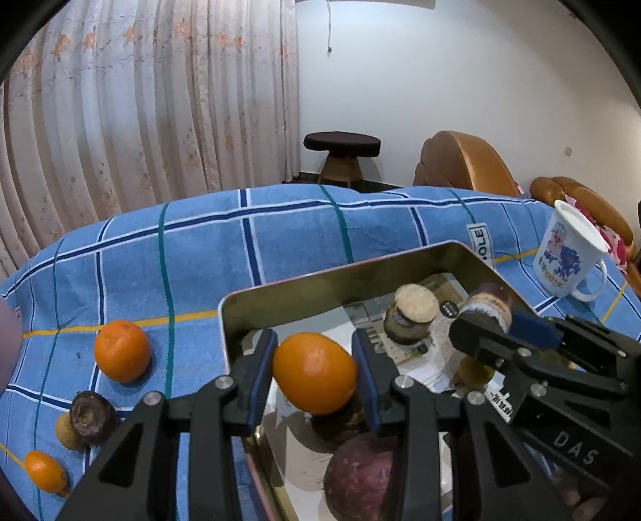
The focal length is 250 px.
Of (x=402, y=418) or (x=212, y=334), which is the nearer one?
(x=402, y=418)

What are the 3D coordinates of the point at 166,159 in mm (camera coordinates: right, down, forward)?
(-698, -546, 924)

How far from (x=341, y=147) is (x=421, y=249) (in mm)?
1715

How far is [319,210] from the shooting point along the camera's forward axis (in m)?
0.201

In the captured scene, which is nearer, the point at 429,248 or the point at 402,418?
the point at 402,418

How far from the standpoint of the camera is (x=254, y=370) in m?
0.087

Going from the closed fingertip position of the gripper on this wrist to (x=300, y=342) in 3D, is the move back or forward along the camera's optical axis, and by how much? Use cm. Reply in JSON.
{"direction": "back", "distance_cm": 3.0}

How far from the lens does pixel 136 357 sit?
0.420 feet

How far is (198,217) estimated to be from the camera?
7.52 inches

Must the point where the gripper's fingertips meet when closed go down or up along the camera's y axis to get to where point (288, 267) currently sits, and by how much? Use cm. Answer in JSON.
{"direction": "up", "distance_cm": 4.0}

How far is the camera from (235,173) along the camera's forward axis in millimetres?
1442

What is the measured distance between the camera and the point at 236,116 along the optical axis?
1.251 metres

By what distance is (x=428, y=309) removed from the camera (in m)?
0.153

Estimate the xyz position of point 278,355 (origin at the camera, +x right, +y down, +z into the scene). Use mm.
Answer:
(-15, 35, 101)

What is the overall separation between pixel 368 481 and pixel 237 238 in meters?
0.184

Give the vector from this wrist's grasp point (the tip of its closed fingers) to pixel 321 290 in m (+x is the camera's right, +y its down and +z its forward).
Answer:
(0.006, -0.024, 0.036)

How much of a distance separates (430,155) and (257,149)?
1.273 metres

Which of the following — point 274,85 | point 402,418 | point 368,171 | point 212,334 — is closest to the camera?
point 402,418

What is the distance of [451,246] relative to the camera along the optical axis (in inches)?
7.46

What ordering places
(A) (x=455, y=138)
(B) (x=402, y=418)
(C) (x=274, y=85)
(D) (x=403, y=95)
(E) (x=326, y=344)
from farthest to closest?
(D) (x=403, y=95), (C) (x=274, y=85), (A) (x=455, y=138), (E) (x=326, y=344), (B) (x=402, y=418)

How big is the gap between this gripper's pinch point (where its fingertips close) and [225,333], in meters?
0.050

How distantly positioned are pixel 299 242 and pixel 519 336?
17.7 centimetres

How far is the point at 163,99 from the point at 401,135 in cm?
198.1

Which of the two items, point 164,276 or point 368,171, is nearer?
point 164,276

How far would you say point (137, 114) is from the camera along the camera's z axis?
0.646 m

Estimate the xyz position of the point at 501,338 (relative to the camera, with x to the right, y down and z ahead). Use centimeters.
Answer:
(8.8, 3.0, 8.7)

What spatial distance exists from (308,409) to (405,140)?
2433 mm
